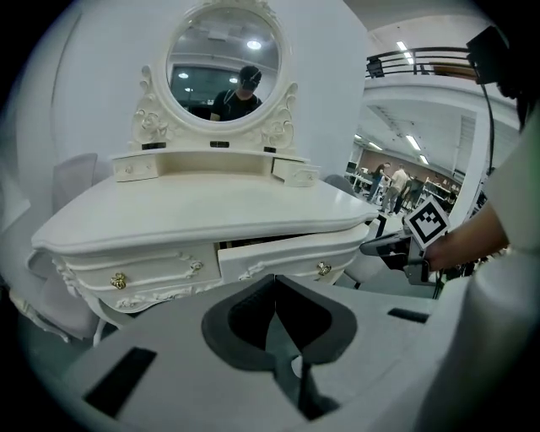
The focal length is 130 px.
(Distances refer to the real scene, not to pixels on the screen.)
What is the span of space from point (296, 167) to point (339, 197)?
7.00 inches

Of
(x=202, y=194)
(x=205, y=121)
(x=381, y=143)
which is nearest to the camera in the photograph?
(x=202, y=194)

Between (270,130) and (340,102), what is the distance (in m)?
0.490

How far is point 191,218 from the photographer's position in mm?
183

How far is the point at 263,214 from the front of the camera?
8.91 inches

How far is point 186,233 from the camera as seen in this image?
158 mm

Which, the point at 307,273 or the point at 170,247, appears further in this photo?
the point at 307,273

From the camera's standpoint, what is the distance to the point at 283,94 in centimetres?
41.3

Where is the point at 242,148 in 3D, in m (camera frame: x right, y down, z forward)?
(-0.124, -0.263, 0.478)

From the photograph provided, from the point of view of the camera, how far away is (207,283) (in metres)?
0.246

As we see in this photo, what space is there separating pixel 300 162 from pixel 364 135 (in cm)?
595.7

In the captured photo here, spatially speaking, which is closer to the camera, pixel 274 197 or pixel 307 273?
pixel 307 273

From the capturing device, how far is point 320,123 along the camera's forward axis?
0.566m

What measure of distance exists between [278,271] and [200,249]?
5.88 inches

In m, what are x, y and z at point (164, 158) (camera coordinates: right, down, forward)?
(-0.369, -0.189, 0.337)

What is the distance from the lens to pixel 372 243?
23.3cm

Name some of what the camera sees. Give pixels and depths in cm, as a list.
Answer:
- white dressing table (210, 207): 21.8 cm

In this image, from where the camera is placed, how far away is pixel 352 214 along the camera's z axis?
11.58 inches
